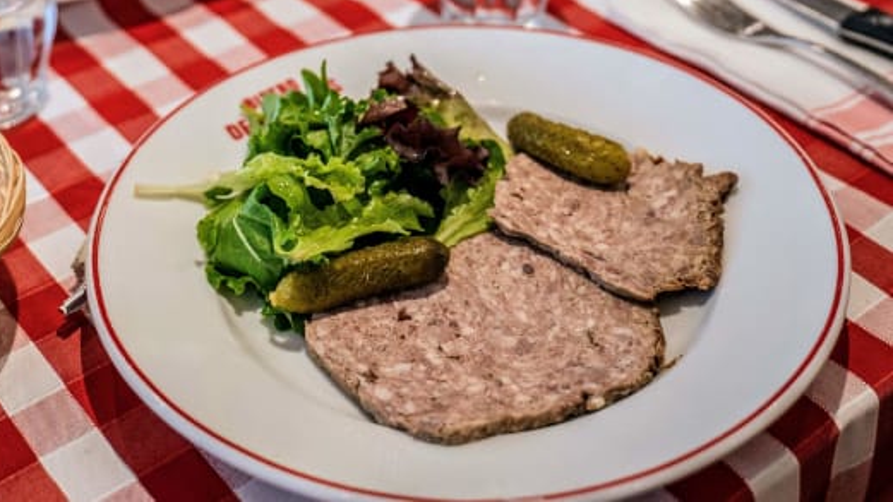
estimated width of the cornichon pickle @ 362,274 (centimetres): 1.4
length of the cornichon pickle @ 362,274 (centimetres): 5.8
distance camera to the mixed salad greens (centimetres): 50.7
